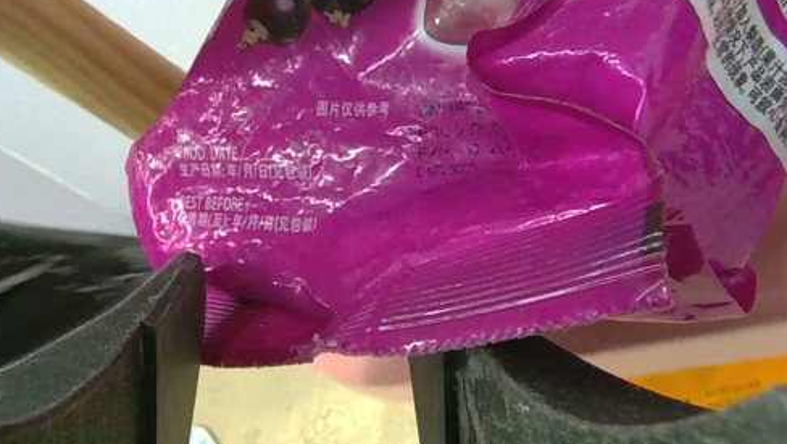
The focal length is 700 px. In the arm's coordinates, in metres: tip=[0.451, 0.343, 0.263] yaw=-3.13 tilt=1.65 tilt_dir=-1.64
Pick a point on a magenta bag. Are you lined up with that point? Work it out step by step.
Magenta bag: at (486, 154)
Where the gripper would land if lowered straight down: (303, 267)
Offset right in the picture: about 0.052 m
Offset up in the picture: about -0.016 m, after correcting for the viewing angle (in raw pixels, the point is above the landing spot)
Picture right, in the arm's axes = (cos(yaw), sin(yaw)) = (cos(-3.13), sin(-3.13)) = (-1.000, -0.012)
Picture up, in the arm's axes = (-sin(yaw), cos(yaw)) = (0.012, -1.000)
Move = offset right * picture right + offset up * picture up = 0.052 * (-1.000, -0.012) + (-0.016) * (0.012, -1.000) = (-0.052, 0.015) m
Target = tip + move = (0.451, 0.343) + (-0.052, 0.015) = (0.399, 0.358) m
Distance to move = sqrt((-0.052)^2 + 0.015^2) = 0.054 m
Lined up (within 0.02 m)? 0.054 >= 0.02, so no
